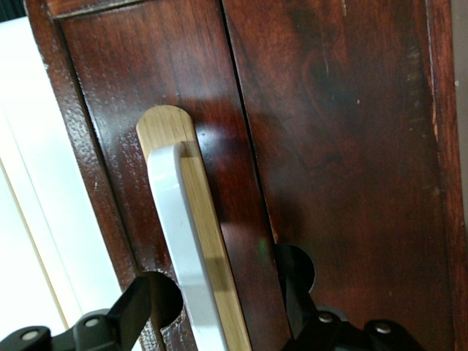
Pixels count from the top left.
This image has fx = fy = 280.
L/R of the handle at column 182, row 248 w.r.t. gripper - Left
